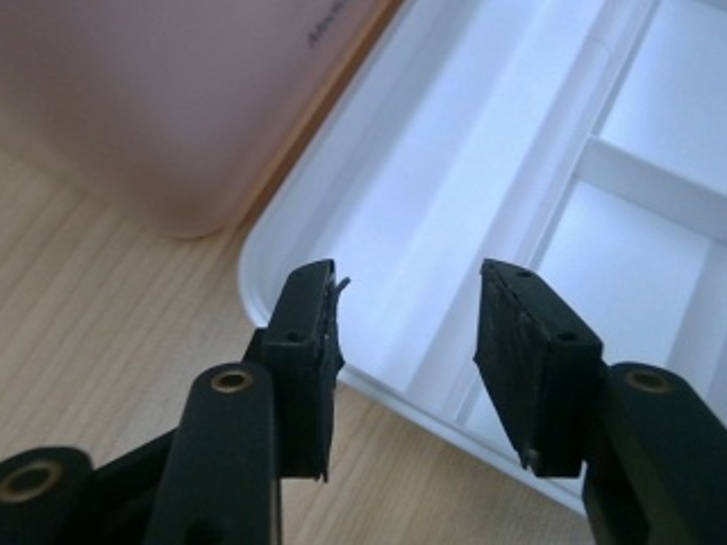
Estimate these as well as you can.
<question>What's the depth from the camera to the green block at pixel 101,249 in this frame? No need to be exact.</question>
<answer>not in frame</answer>
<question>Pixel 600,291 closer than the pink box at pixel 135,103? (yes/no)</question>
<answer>no</answer>
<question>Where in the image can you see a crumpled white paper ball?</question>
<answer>no crumpled white paper ball in view</answer>
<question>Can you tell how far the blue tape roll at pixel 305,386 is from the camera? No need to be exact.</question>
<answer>not visible</answer>
